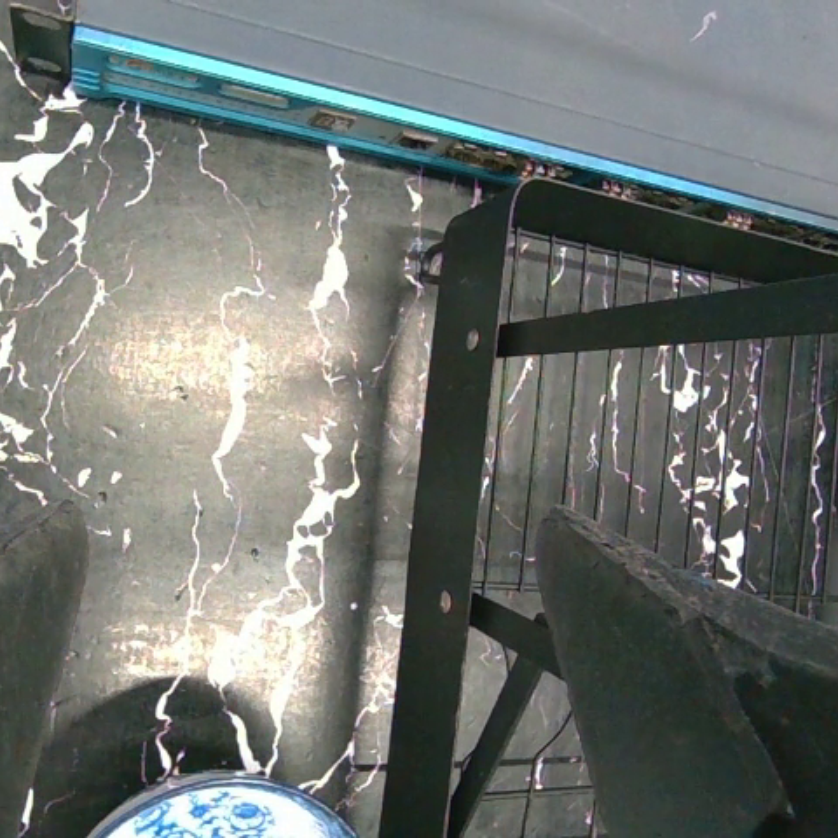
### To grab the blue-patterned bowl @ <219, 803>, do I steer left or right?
left

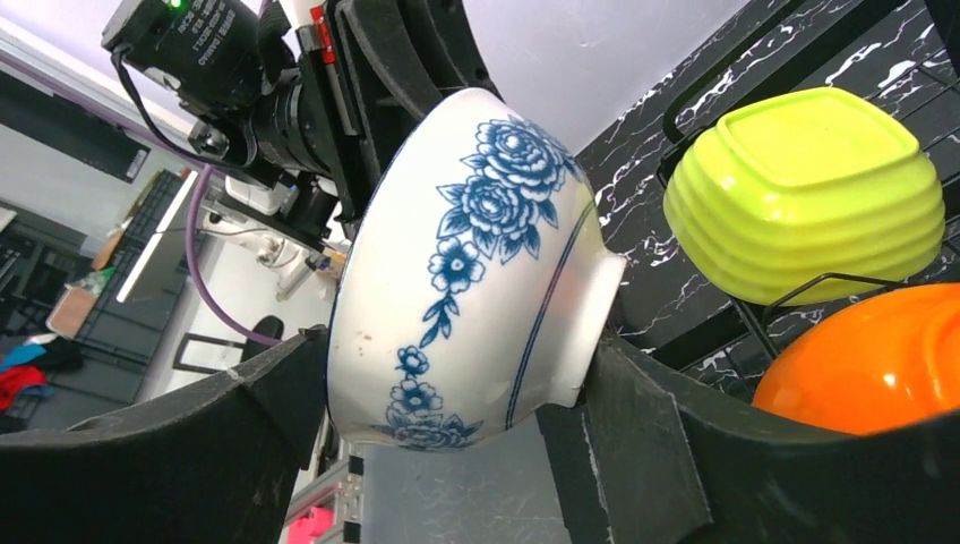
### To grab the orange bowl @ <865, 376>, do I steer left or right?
right

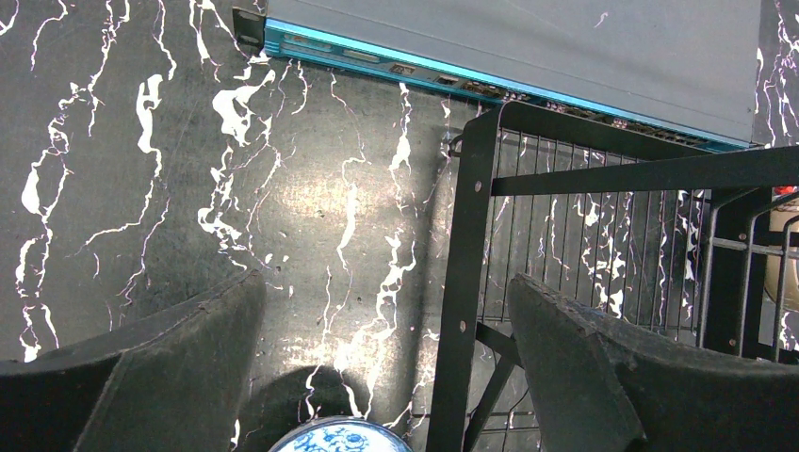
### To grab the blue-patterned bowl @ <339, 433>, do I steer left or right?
left

